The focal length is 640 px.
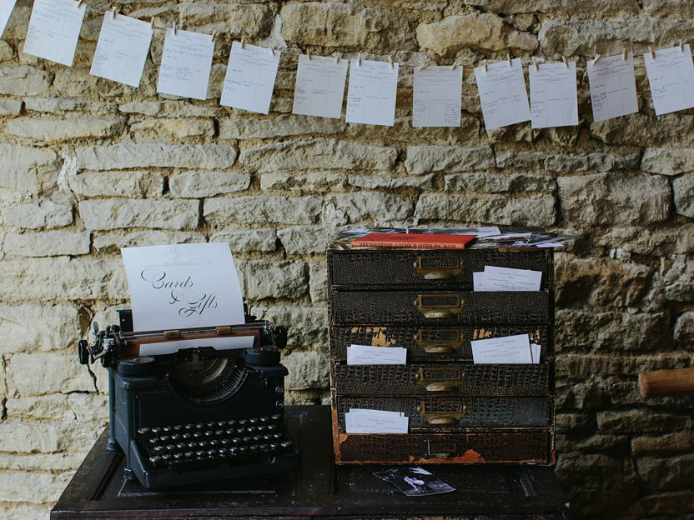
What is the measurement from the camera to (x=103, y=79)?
7.15 ft

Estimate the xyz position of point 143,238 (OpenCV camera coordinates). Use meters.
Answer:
(-0.71, -0.07, 2.23)

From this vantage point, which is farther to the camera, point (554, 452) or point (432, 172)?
point (432, 172)

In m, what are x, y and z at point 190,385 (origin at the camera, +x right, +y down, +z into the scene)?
(-0.40, 0.32, 1.65)

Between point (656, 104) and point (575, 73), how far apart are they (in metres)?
0.31

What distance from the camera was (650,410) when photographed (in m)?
2.30

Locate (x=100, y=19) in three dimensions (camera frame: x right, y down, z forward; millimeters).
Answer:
(-816, -797, 2139)

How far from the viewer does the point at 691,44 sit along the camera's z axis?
2.18 metres

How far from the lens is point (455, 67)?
7.11ft

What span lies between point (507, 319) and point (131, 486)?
3.27 ft

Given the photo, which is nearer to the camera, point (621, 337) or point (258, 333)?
point (258, 333)

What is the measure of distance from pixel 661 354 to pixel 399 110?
4.22 feet

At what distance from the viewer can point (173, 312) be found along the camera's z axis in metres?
1.67

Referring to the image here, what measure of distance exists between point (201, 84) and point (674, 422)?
2.06m

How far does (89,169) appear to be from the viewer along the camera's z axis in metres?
2.22

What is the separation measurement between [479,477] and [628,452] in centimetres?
105

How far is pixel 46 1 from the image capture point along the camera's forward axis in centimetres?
208

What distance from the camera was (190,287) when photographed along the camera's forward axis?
66.3 inches

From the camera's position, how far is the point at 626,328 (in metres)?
2.26

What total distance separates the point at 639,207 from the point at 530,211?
38 centimetres
